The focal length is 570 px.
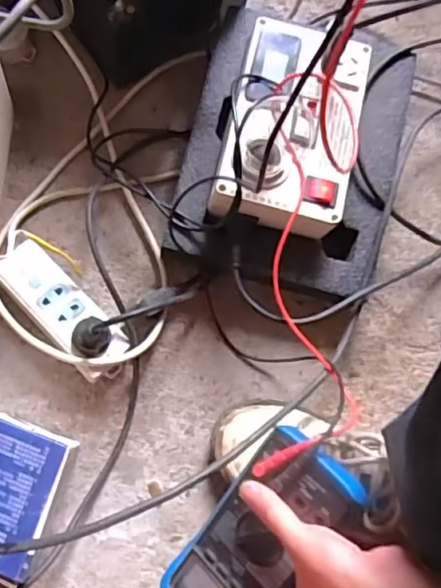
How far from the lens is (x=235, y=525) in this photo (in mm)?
501

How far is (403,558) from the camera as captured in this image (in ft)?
1.355

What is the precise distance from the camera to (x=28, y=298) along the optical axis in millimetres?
547

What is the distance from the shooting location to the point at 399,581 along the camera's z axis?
38.5cm

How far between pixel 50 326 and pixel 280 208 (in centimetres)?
24.7

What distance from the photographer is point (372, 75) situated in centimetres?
62.2

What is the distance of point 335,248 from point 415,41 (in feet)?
0.955

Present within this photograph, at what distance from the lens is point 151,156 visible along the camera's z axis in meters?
0.627

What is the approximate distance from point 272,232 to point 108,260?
0.570 ft

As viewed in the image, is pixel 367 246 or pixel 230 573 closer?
pixel 230 573

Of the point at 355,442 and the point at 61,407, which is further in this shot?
the point at 61,407

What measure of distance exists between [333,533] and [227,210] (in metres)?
0.291

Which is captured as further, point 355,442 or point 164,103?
point 164,103

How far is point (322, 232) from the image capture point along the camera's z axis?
1.903ft

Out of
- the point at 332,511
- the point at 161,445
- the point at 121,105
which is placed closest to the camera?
the point at 332,511

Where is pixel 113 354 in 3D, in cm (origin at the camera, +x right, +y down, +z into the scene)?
(-10.5, 5.8, 54.4)

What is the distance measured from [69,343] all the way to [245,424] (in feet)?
0.605

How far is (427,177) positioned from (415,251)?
89 mm

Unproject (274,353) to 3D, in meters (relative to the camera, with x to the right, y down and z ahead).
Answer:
(0.052, 0.061, 0.609)

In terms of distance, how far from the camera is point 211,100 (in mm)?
593

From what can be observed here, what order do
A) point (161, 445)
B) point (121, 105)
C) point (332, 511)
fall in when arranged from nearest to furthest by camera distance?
point (332, 511) → point (161, 445) → point (121, 105)

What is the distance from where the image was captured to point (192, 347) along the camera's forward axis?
596 millimetres

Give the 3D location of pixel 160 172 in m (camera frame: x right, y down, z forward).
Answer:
(-0.069, -0.136, 0.629)
